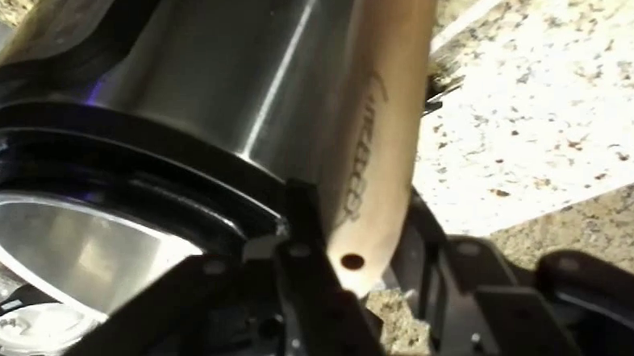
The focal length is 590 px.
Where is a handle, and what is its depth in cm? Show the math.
Pixel: (364, 185)
Edges: (351, 79), (425, 91)
Apparent size = √((425 - 351)² + (91 - 79)²) = 75 px
Physical size ≈ 1.9 cm
Depth = focal length · physical size / apparent size = 590 · 1.9 / 75 = 14.9 cm
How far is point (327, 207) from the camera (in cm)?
14.9
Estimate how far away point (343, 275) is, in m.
0.148
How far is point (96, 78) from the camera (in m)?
0.258
